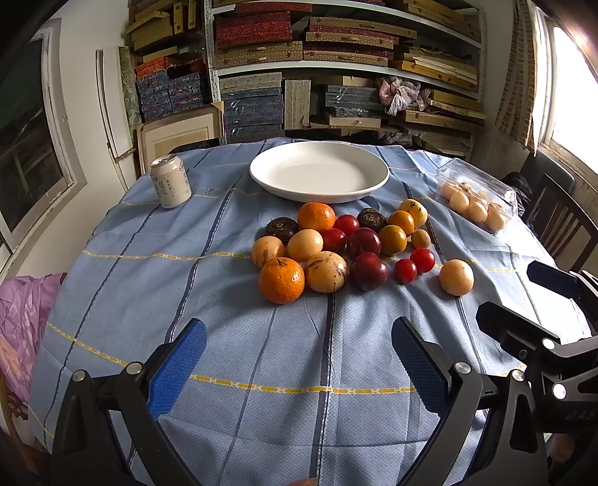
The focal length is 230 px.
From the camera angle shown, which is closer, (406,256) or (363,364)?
(363,364)

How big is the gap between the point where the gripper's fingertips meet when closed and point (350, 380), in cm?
9.3

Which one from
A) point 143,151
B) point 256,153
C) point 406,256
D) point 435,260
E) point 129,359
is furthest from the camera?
point 143,151

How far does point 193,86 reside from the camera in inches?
43.54

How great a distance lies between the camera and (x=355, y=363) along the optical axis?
0.18m

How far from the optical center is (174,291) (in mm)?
241

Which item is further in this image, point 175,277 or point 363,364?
point 175,277

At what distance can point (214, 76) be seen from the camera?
103.9cm

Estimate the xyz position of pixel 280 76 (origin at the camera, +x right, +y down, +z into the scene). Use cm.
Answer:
(-11.9, -110.4, 110.6)

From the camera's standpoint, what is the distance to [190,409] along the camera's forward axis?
0.489 ft

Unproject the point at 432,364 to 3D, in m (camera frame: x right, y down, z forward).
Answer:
(0.050, 0.042, 0.069)

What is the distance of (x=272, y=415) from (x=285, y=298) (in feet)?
0.36

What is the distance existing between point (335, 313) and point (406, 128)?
4.911 feet

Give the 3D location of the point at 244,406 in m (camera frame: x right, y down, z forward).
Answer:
(-0.045, 0.125, 0.156)

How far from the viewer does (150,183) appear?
17.96 inches

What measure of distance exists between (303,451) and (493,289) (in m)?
0.28

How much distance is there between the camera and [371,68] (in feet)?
3.38

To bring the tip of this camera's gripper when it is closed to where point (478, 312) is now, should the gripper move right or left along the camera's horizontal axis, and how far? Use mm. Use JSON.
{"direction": "right", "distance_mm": 97}

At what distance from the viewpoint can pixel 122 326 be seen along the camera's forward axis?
20.3 centimetres

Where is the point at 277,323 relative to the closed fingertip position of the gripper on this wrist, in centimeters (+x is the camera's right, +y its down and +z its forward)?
(-2.2, 3.3, 8.4)

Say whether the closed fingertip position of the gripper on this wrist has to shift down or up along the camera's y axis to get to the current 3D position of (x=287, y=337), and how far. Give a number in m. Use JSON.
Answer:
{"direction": "down", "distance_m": 0.043}

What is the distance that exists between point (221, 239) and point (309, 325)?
0.565 ft

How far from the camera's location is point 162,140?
1.19 m

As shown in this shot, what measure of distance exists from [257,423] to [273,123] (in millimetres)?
1543

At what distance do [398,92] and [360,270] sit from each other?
4.742ft

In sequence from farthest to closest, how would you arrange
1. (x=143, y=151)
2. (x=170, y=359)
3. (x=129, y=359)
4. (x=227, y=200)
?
(x=143, y=151) > (x=227, y=200) > (x=129, y=359) > (x=170, y=359)

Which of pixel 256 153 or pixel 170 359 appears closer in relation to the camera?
pixel 170 359
